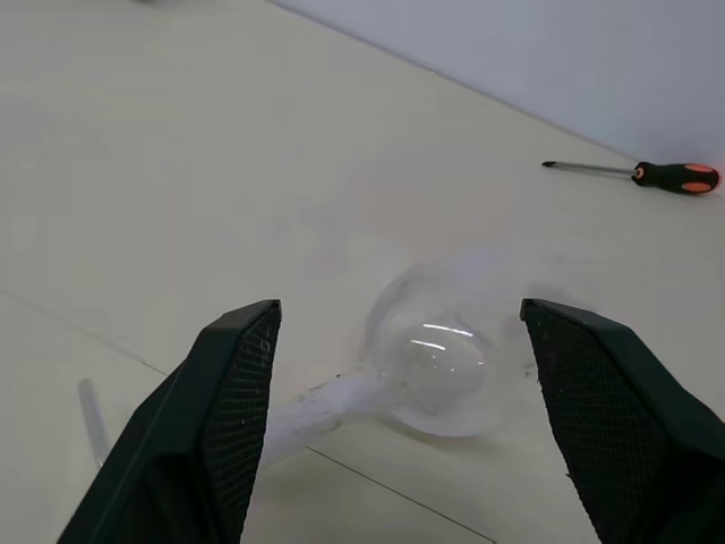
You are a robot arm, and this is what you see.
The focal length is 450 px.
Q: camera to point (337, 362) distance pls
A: It's about 0.201 metres away.
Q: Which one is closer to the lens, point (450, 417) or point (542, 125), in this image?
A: Point (450, 417) is in front.
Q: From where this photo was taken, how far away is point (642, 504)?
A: Maybe 0.062 metres.
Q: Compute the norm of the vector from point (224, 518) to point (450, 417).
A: Estimated: 0.149 metres.
